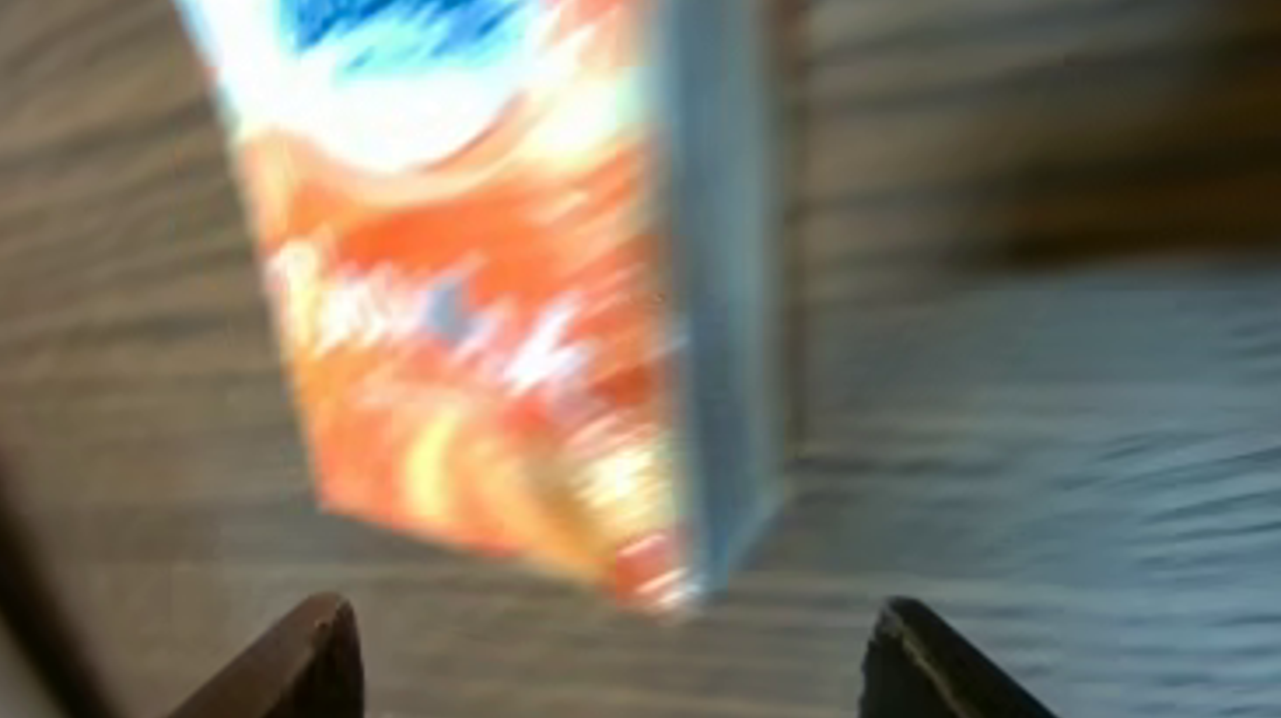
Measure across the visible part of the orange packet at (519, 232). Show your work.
Real size ≈ 5.6 cm
Edge pixels: (257, 232), (778, 232)
Apparent size = 778 - 257 = 521 px
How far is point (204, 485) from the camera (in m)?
0.190
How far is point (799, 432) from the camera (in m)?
0.135
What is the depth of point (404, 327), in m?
0.118
